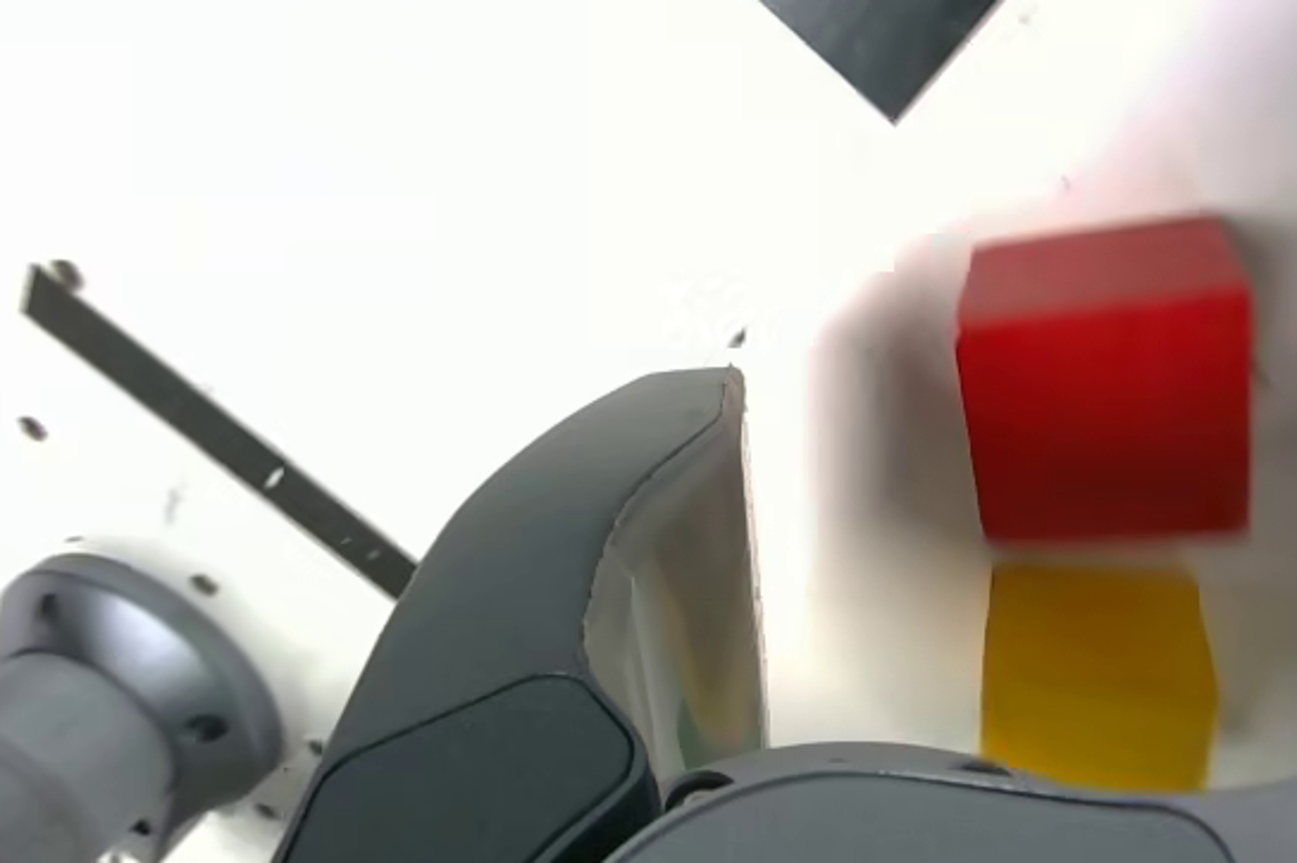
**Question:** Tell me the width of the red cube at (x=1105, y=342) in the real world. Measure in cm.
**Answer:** 3.9 centimetres

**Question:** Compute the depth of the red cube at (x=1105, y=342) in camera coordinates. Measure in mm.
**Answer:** 132 millimetres

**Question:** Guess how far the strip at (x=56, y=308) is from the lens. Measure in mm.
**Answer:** 249 millimetres

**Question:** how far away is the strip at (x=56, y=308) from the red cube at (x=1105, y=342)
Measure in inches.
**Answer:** 10.4 inches

